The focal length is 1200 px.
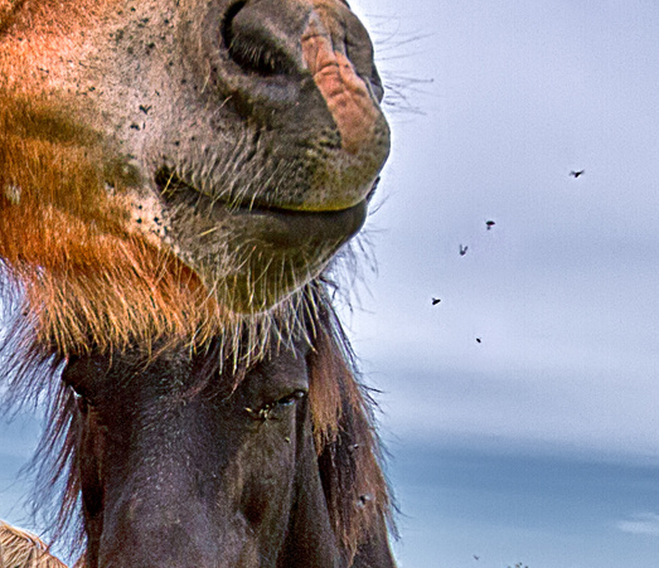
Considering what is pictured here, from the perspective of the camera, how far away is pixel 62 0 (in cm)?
158

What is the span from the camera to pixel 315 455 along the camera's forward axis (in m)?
3.42

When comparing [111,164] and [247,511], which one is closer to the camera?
[111,164]

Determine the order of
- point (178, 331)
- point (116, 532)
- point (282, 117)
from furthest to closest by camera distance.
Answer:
point (116, 532)
point (178, 331)
point (282, 117)

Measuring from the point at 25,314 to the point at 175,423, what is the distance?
84 centimetres

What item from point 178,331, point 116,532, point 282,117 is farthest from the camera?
point 116,532

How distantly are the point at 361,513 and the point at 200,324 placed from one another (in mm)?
1848

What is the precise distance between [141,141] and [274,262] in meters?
0.24

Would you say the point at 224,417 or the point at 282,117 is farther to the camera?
the point at 224,417

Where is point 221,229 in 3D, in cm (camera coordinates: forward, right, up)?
(157, -14, 7)

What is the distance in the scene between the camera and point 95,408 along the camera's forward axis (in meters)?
3.05

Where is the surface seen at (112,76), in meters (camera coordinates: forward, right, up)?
(1.54, -0.28, 0.27)

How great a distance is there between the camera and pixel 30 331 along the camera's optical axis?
3.13m

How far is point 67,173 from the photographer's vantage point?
1.61 m

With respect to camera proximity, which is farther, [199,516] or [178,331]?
[199,516]

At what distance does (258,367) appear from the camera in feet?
9.85

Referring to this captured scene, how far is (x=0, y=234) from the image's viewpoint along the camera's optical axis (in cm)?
175

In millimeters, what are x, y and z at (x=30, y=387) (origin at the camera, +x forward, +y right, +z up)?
(3462, -866, -298)

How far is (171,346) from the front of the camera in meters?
2.74

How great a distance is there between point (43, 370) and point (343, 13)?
2.08 meters

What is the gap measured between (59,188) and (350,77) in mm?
430

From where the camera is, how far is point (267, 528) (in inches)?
121

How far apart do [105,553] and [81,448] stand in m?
0.50
